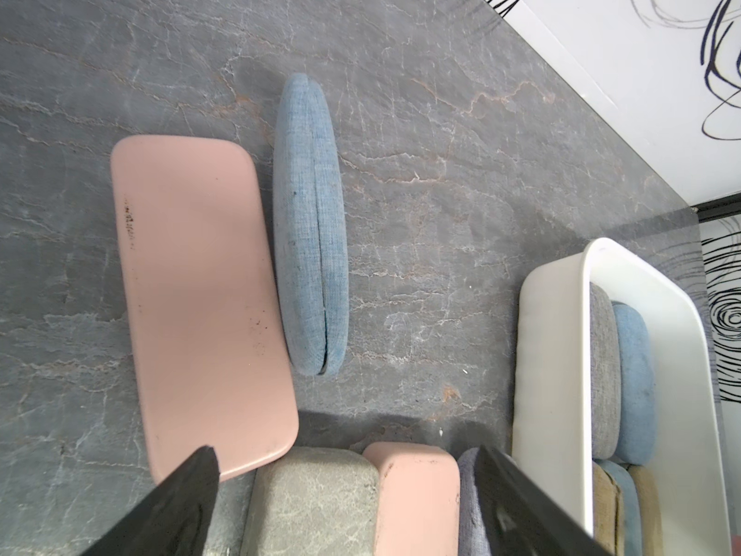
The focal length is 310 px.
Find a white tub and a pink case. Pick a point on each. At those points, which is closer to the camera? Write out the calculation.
White tub: at (553, 392), depth ≈ 24.2 cm
Pink case: at (216, 396), depth ≈ 15.1 cm
Depths: 15.1 < 24.2
Answer: pink case
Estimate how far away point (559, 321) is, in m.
0.253
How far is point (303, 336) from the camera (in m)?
0.151
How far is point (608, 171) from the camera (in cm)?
46.6
